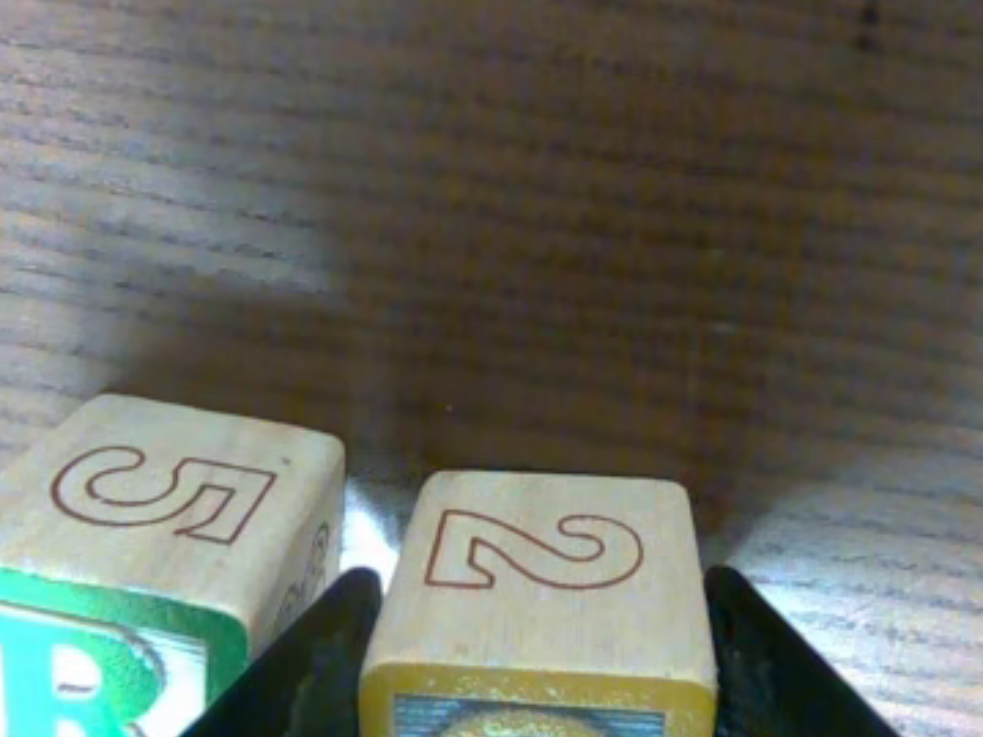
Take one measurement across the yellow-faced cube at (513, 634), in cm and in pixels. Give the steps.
Actual size ≈ 2.8 cm
Edges: (373, 634), (707, 634)
Size in pixels = 707 − 373 = 334 px
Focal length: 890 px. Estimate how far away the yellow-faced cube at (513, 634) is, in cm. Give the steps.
Depth = focal length × actual size ÷ size in pixels = 890 × 2.8 ÷ 334 = 7.5 cm
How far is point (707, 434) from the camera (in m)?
0.095
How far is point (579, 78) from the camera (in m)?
0.083
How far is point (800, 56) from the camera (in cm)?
8.1
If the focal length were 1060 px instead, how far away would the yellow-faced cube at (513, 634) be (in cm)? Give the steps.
Depth = focal length × actual size ÷ size in pixels = 1060 × 2.8 ÷ 334 = 8.9 cm
